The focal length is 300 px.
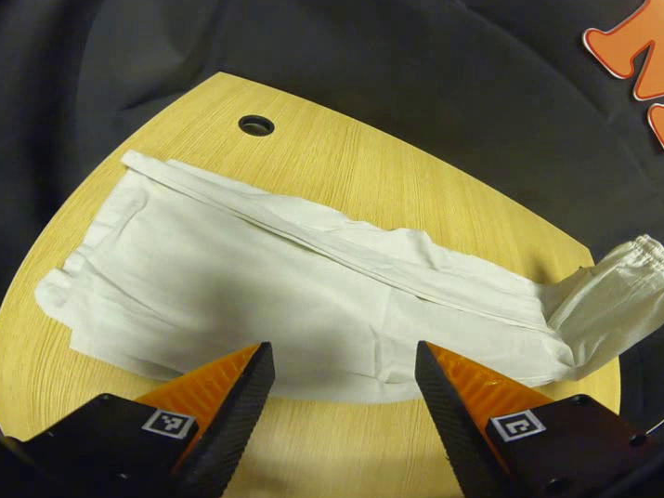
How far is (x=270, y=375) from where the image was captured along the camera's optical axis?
13.9 centimetres

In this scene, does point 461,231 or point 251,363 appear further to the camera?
point 461,231

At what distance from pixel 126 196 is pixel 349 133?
0.406m

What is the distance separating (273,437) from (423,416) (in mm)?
161

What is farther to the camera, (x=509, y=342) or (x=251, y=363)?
(x=509, y=342)

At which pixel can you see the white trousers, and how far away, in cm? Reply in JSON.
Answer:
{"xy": [272, 286], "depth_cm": 28.8}

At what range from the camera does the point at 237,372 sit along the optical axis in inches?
4.46

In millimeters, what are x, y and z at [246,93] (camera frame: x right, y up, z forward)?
(-165, 326, 469)

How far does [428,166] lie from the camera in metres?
0.559

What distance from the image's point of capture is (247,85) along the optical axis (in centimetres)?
47.4

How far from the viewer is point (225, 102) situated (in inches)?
17.00

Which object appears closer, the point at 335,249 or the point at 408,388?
the point at 408,388

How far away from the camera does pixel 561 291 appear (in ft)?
1.417

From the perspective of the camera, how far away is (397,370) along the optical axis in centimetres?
28.0

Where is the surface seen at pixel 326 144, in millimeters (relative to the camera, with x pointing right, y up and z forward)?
(-11, 199, 471)

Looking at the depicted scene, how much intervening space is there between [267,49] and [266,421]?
0.584 meters

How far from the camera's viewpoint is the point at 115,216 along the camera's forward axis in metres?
0.250

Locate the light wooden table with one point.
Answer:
[328,463]

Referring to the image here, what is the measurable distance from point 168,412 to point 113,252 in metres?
0.231

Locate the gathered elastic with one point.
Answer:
[648,254]
